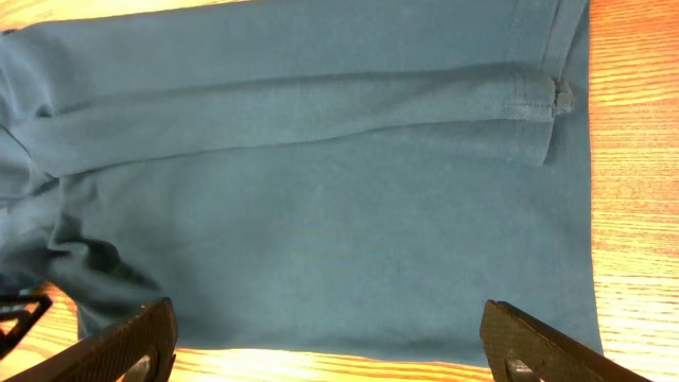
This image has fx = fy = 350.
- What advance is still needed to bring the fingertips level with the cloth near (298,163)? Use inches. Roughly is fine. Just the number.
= 8
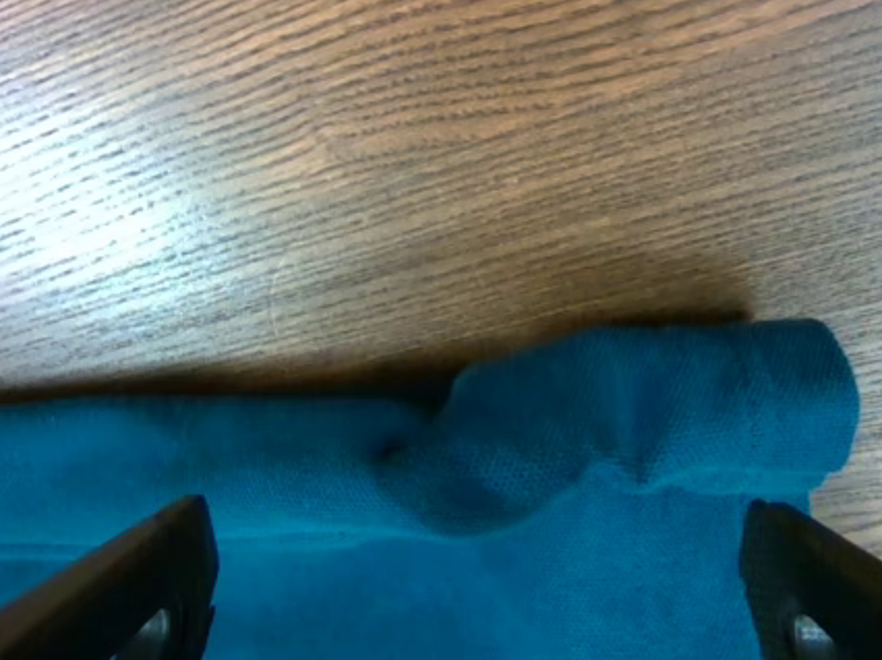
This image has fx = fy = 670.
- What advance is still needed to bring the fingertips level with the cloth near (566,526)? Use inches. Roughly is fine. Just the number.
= 2
